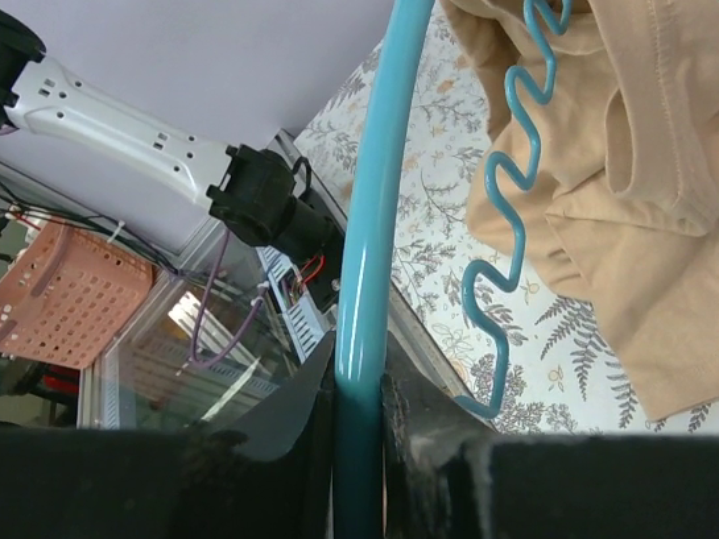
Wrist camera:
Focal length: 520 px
Determine whether the spot at pixel (67, 243) or the spot at pixel (77, 92) is closer to the camera.
(1) the spot at pixel (77, 92)
(2) the spot at pixel (67, 243)
1
How much distance lies between the spot at pixel (77, 92) and the spot at pixel (63, 193), point to point?
(1) 36.8 cm
(2) 23.8 cm
(3) 15.4 cm
1
How far does the camera sit from the spot at pixel (374, 247)?
(1) 2.5 cm
(2) 1.2 cm
(3) 11.0 cm
(4) 5.2 cm
3
Calculate the distance from the spot at pixel (247, 208) to the spot at pixel (326, 398).
(1) 43.4 cm
(2) 27.6 cm
(3) 107.3 cm
(4) 68.3 cm
1
please estimate depth for the spot at pixel (63, 193)
(1) 41.6 cm
(2) 77.4 cm
(3) 22.3 cm
2
